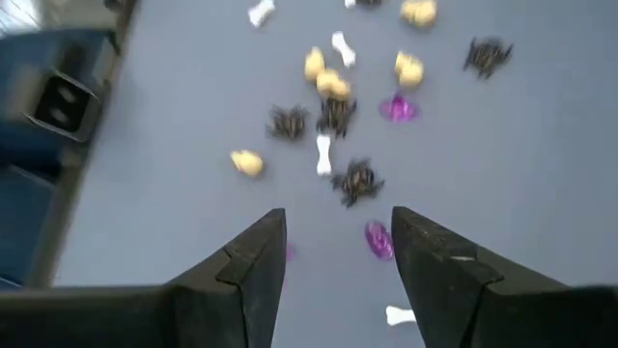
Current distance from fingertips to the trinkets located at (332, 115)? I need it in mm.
approx. 124 mm

